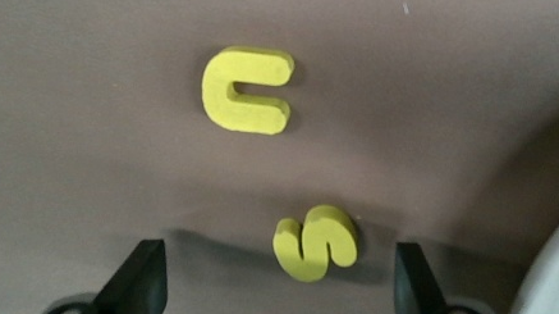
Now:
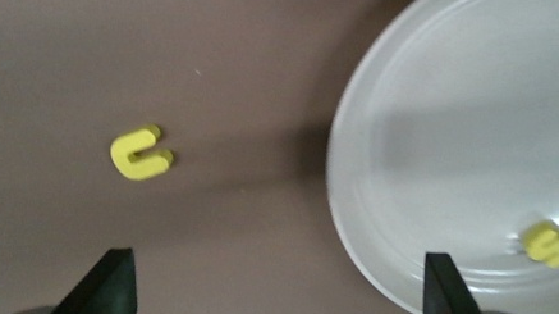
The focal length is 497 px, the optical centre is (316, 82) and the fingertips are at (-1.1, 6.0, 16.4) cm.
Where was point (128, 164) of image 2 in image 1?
[222, 98]
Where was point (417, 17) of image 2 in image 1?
out of view
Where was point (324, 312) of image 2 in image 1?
out of view
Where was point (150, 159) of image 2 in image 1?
[258, 105]
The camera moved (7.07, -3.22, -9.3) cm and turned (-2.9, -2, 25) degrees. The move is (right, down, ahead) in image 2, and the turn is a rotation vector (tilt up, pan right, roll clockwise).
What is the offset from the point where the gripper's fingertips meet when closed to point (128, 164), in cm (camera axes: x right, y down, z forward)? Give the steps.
Same point in image 1: (222, 98)
Lens distortion: small
Corrected for the turn = (222, 98) rotated by (2.9, 2, -25) degrees = (250, 108)
Parallax in x = 250 - 128 = 122 px
Pixels from centre = 250 - 316 = -66 px
Depth = (focal length * move right - pixels from centre * move ahead) / parallax = (497 * 7.07 - (-66) * (-9.3)) / 122 = (3513.79 - 613.8) / 122 = 2899.99 / 122 = 23.8 cm
Right of the camera = (x - centre x) * depth / focal length = (128 - 316) * 23.8 / 497 = -9.0 cm
Down from the camera = (y - centre y) * depth / focal length = (164 - 82) * 23.8 / 497 = 3.9 cm
Offset = (right, down, depth) - fingertips = (-9.0, 3.9, 23.8) - (-1.1, 6.0, 16.4) = (-7.9, -2.1, 7.4) cm
If I closed now, would that point be between the fingertips? no
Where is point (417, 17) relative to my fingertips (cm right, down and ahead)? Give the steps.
Same point in image 1: out of view, so can't triangulate
Estimated depth ~ 20.4 cm
Right of the camera = (x - centre x) * depth / focal length = (417 - 316) * 20.4 / 497 = 4.1 cm
Down from the camera = (y - centre y) * depth / focal length = (17 - 82) * 20.4 / 497 = -2.7 cm
Offset = (right, down, depth) - fingertips = (4.1, -2.7, 20.4) - (-1.1, 6.0, 16.4) = (5.2, -8.7, 4.0) cm
If I closed now, would that point be between the fingertips? no
